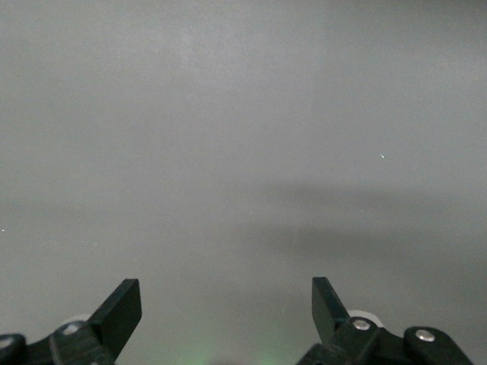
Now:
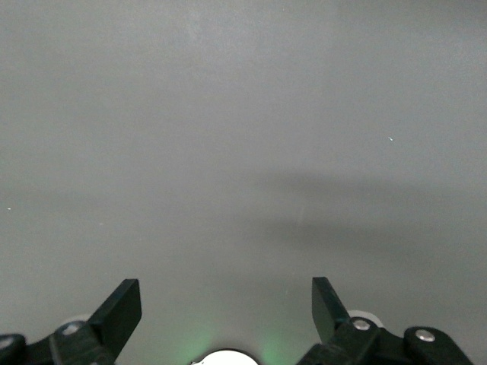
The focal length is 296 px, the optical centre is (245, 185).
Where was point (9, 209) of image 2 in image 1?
[4, 230]
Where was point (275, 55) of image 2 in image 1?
[265, 77]
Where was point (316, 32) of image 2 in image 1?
[306, 53]
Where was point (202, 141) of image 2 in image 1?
[195, 161]
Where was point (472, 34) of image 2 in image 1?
[456, 54]
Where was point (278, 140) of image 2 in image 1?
[270, 158]
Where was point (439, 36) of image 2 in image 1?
[425, 56]
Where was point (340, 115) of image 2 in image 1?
[331, 133]
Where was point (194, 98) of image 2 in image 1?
[187, 119]
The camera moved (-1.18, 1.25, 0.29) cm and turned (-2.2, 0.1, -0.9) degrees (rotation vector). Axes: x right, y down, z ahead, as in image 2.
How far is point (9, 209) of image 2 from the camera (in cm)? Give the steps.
In image 1: (4, 230)
Lens distortion: small
Corrected for the turn = (4, 230) rotated by (2.2, -0.1, 0.9) degrees = (4, 215)
Parallax in y = 215 − 209 = 6 px, too small to triangulate
Depth by eye ≈ 57.7 cm
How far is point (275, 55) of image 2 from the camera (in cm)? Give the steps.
In image 1: (265, 77)
Lens distortion: small
Corrected for the turn = (265, 77) rotated by (2.2, -0.1, 0.9) degrees = (267, 64)
Parallax in y = 64 − 55 = 9 px, too small to triangulate
Depth by eye ≈ 45.7 cm
